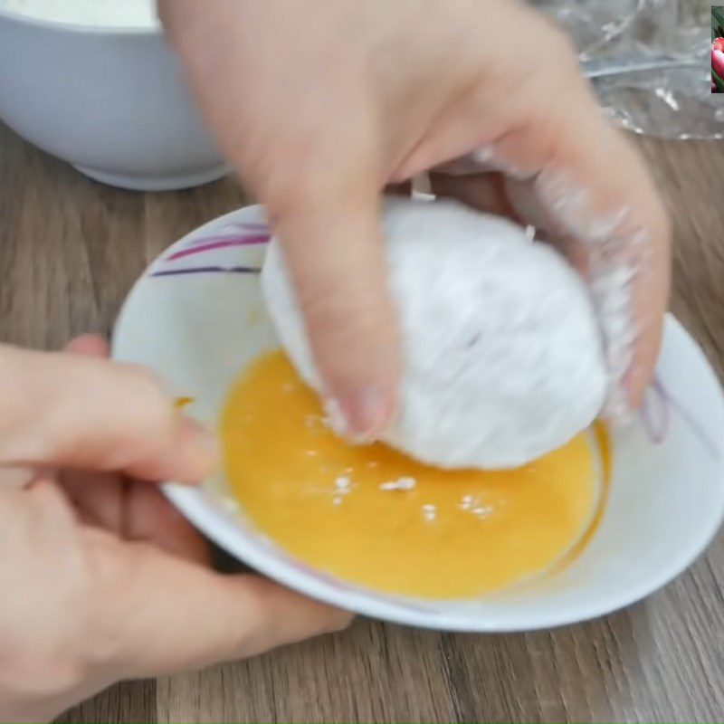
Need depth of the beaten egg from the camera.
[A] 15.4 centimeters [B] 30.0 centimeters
B
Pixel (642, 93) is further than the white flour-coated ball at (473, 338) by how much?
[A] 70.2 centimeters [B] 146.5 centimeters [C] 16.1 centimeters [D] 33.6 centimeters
C
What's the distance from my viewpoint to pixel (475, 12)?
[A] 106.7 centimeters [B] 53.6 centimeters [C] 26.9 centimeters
C
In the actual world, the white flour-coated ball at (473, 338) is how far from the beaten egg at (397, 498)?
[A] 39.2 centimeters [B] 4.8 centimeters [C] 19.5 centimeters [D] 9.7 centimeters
B
